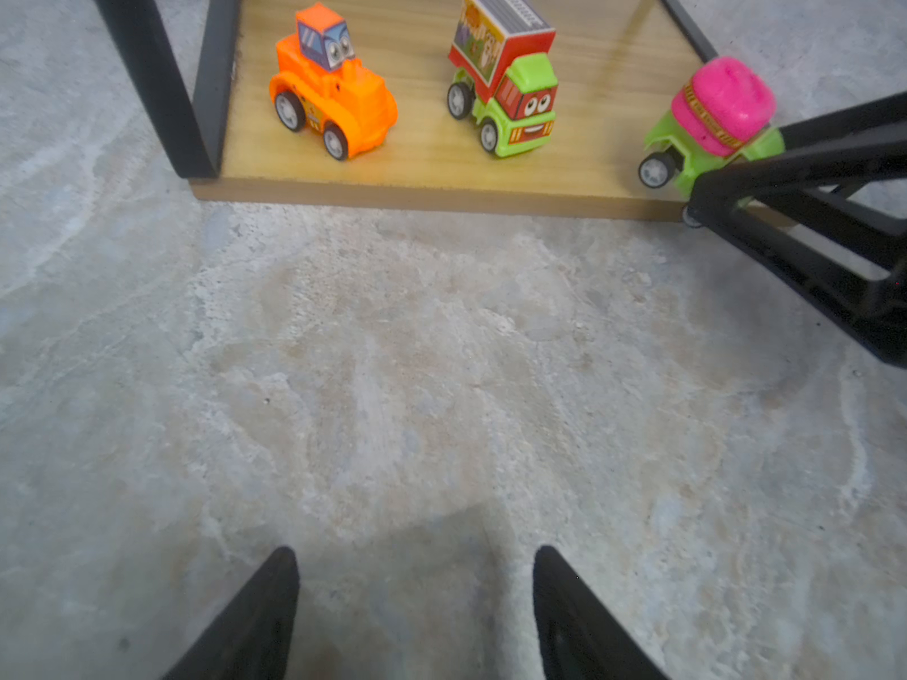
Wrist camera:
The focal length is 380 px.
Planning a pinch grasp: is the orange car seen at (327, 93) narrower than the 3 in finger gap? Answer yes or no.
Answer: Yes.
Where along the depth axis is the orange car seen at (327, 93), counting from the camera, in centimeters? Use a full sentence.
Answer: The orange car seen at (327, 93) sits 14 cm from the camera.
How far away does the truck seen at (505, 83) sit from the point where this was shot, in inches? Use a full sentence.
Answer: Along the camera's viewing axis, the truck seen at (505, 83) is 6 in out.
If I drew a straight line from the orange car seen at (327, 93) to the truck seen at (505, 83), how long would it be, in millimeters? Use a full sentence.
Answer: The estimated distance from the truck seen at (505, 83) to the orange car seen at (327, 93) is 69 mm.
